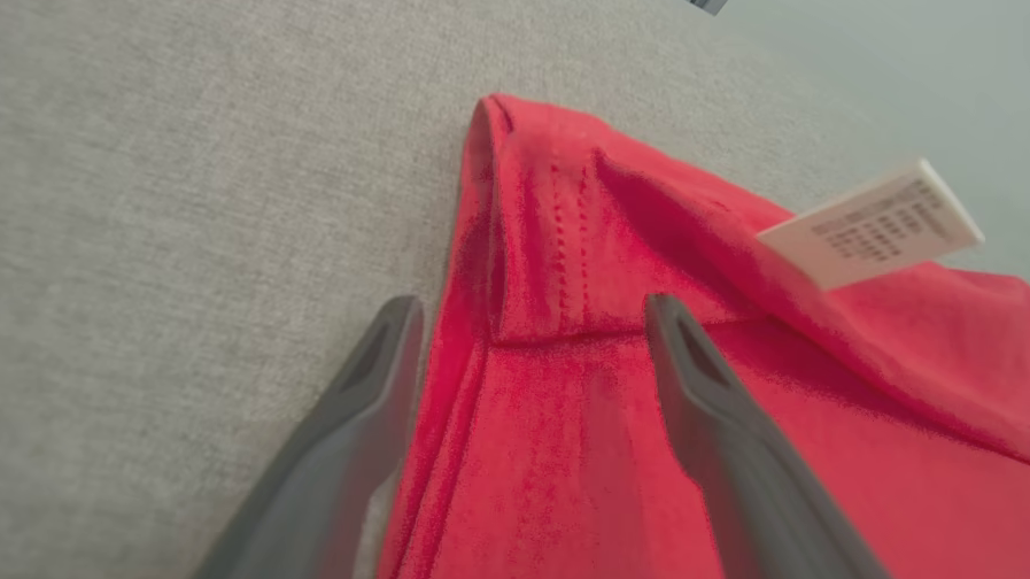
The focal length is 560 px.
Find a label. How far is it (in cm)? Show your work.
Location: (872, 223)
Edges: (801, 271), (957, 198)
Apparent size = √((957 − 801)² + (271 − 198)²) = 172 px
True size ≈ 3.4 cm
Distance from the camera = focal length × true size ÷ apparent size = 560 × 3.4 ÷ 172 = 11.1 cm
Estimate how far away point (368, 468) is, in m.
0.08
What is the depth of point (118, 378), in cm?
8.7
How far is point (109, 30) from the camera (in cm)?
12.0
